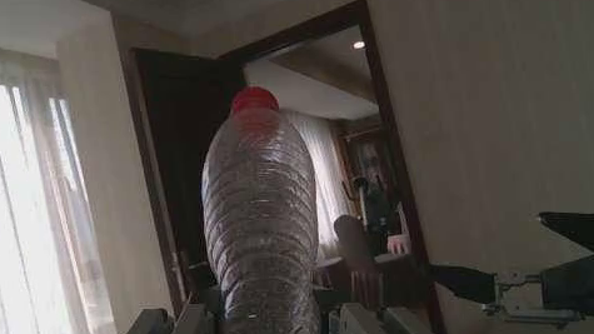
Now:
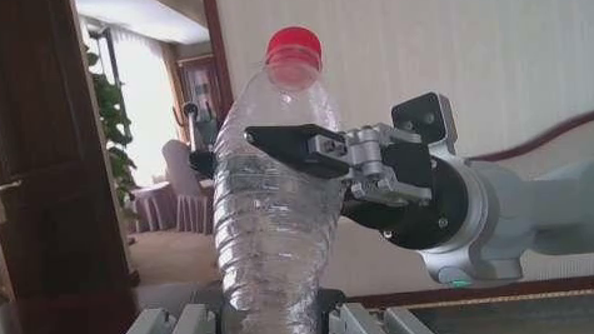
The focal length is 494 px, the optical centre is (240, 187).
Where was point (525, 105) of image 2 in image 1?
out of view
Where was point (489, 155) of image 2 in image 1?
out of view
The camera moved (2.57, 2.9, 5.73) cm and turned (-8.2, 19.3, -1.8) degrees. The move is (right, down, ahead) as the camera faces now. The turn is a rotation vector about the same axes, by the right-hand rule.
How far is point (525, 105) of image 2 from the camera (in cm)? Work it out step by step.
In image 1: out of view, so can't triangulate
Depth ~ 223.8 cm
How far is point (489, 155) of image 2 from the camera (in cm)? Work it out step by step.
In image 1: out of view, so can't triangulate
Depth ~ 228.1 cm
